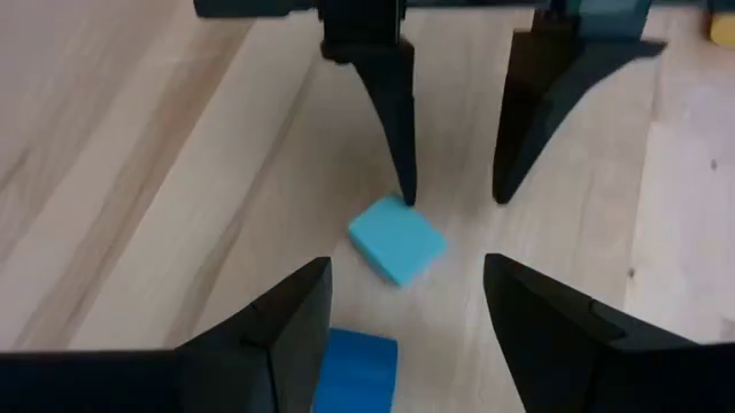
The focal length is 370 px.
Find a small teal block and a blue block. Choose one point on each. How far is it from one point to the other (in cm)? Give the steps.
Small teal block: pixel (394, 236), depth ≈ 16.9 cm
Blue block: pixel (356, 386), depth ≈ 14.7 cm
Offset across the image ≈ 6.0 cm
Depth offset = 16.9 - 14.7 = 2.2 cm
Total distance = sqrt(offset across the image^2 + depth offset^2) = sqrt(6.0^2 + 2.2^2) = 6.4 cm
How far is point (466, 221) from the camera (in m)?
0.190
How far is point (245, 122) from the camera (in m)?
0.200
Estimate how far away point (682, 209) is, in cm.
19.8
